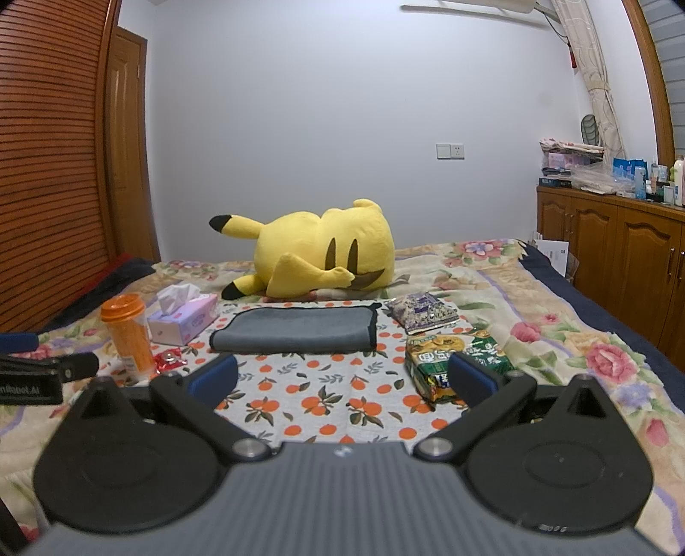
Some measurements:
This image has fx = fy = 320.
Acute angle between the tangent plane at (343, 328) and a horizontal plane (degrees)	9°
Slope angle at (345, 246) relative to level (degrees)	68°
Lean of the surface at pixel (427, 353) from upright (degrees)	83°
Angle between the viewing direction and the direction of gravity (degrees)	73°
